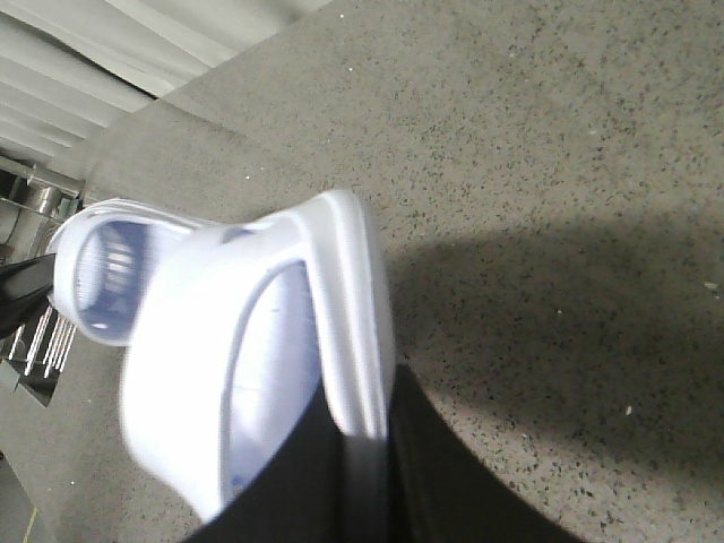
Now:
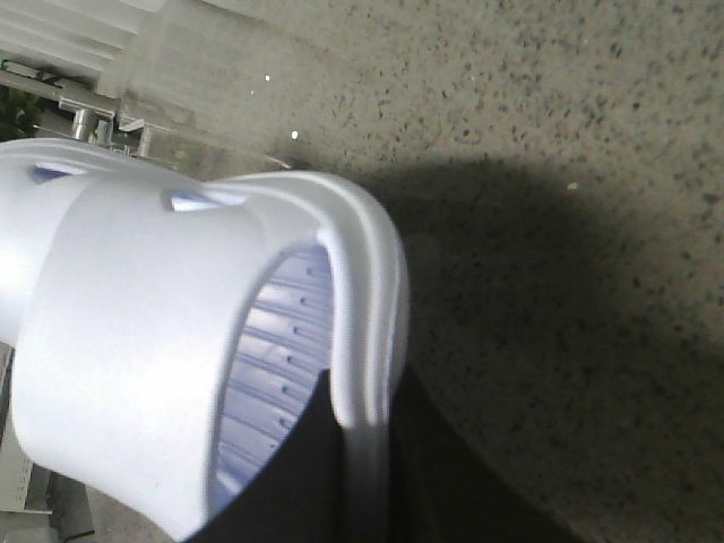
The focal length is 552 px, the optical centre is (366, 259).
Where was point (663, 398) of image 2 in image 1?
[492, 303]
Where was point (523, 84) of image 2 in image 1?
[434, 177]
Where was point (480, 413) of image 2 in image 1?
[414, 334]
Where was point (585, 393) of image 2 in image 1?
[462, 310]
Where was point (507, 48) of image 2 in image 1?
[426, 160]
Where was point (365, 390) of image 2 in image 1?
moved
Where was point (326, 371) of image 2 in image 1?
moved
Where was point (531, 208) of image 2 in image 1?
[438, 234]
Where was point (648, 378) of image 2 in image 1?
[487, 297]
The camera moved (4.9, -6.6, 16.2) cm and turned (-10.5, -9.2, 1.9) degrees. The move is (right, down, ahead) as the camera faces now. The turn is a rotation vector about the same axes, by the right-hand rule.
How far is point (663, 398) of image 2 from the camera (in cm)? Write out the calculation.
Match in image 1: (492, 303)
Lens distortion: small
Without the rotation = (492, 303) rotated by (10.5, 9.2, -1.9) degrees = (590, 195)
Disparity in y = 195 - 398 = -203 px
Pixels from centre = 195 - 259 = -64 px
Depth = (focal length * move down - pixels from centre * move ahead) / disparity = (552 * (-6.6) - (-64) * 16.2) / (-203) = (-3643.2 - (-1036.8)) / (-203) = -2606.4 / (-203) = 12.8 cm
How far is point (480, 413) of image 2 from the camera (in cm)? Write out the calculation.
Match in image 1: (414, 334)
Lens distortion: small
Without the rotation = (414, 334) rotated by (10.5, 9.2, -1.9) degrees = (506, 230)
Disparity in y = 230 - 413 = -183 px
Pixels from centre = 230 - 259 = -29 px
Depth = (focal length * move down - pixels from centre * move ahead) / disparity = (552 * (-6.6) - (-29) * 16.2) / (-183) = (-3643.2 - (-469.8)) / (-183) = -3173.4 / (-183) = 17.3 cm
